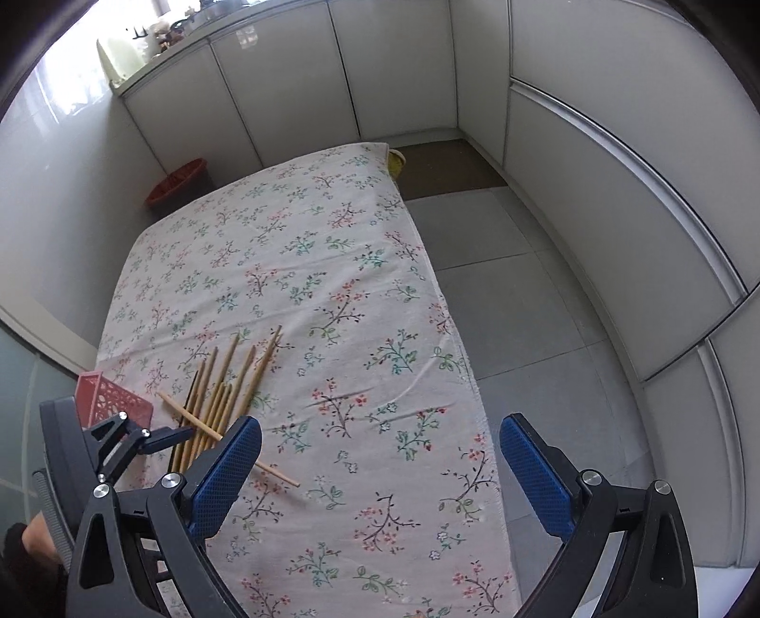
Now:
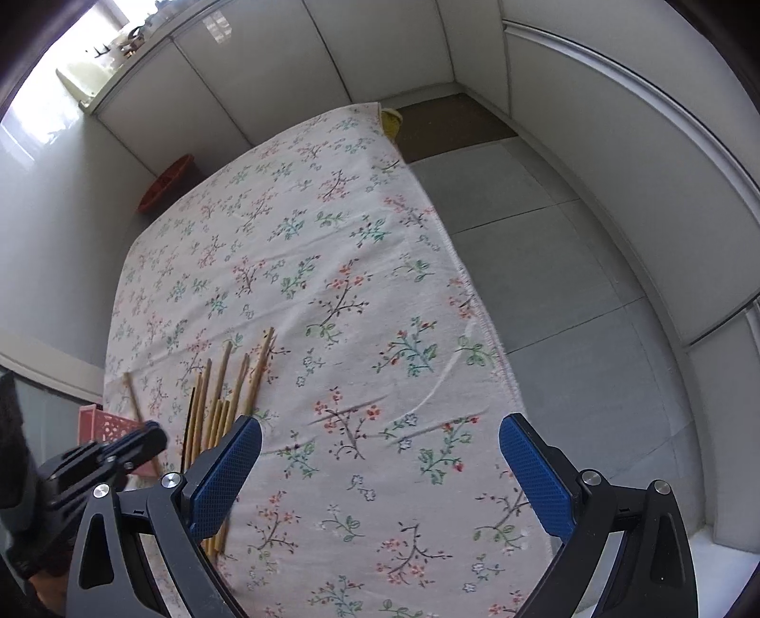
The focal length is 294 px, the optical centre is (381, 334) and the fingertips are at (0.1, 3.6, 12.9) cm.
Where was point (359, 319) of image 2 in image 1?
[356, 326]
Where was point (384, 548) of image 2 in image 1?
[362, 516]
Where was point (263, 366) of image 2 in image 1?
[268, 357]
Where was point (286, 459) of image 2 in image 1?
[281, 436]
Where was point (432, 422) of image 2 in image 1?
[408, 410]
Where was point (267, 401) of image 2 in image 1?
[269, 387]
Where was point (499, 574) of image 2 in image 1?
[460, 543]
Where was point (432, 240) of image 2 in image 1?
[420, 271]
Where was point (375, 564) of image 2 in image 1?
[352, 530]
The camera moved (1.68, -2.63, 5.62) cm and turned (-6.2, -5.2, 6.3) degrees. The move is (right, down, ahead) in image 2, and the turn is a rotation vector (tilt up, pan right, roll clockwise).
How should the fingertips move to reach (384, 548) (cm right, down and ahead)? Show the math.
In image 1: (362, 516)
Lens distortion: too large to triangulate
Estimated depth ≈ 17.1 cm
Right of the camera ≈ 0.3 cm
Down from the camera ≈ 15.5 cm
From the fingertips = (right, down, depth) - fingertips = (0.3, 15.5, 17.1) - (0.1, 3.6, 12.9) = (0.2, 11.9, 4.2) cm
Between the fingers? no
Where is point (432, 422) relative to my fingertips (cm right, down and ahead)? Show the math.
In image 1: (408, 410)
Lens distortion: small
With the camera's turn undone = (408, 410) rotated by (6.2, 5.2, -6.3) degrees = (441, 373)
Disparity in y = 373 - 422 = -49 px
Pixels from centre = 373 - 334 = 39 px
Depth = (focal length · move down - pixels from centre · move ahead) / disparity = (294 · (-2.63) - 39 · 5.62) / (-49) = (-773.22 - 219.18) / (-49) = -992.4 / (-49) = 20.3 cm
Right of the camera ≈ 3.6 cm
Down from the camera ≈ 6.3 cm
From the fingertips = (right, down, depth) - fingertips = (3.6, 6.3, 20.3) - (0.1, 3.6, 12.9) = (3.5, 2.7, 7.4) cm
Between the fingers? no
